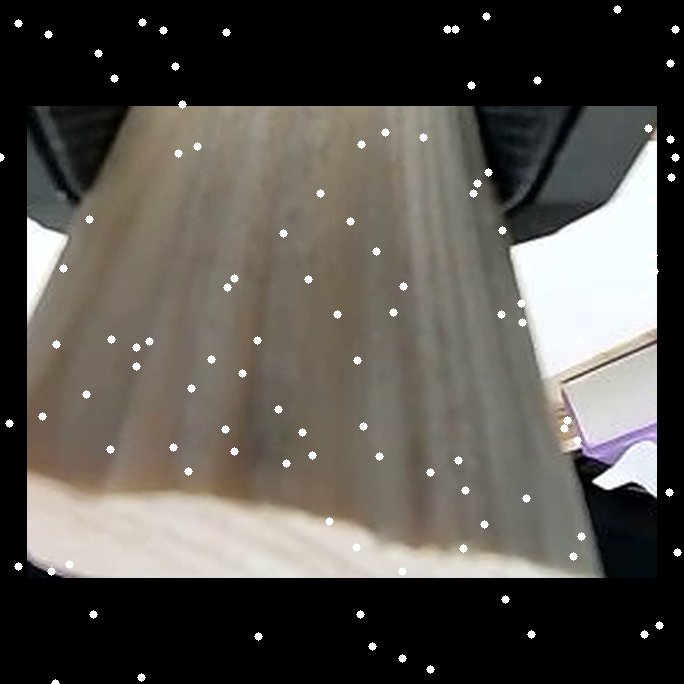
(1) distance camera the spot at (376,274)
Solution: 2.5 inches
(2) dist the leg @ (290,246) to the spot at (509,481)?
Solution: 1.0 inches
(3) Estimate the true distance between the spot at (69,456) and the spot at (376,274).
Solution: 1.2 inches
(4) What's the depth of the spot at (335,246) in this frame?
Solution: 2.5 inches
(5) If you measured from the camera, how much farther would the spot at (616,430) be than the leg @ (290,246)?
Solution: 19.3 inches
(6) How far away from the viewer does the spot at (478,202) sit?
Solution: 2.9 inches
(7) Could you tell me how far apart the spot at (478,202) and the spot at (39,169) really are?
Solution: 1.7 inches
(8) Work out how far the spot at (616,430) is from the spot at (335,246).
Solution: 21.1 inches
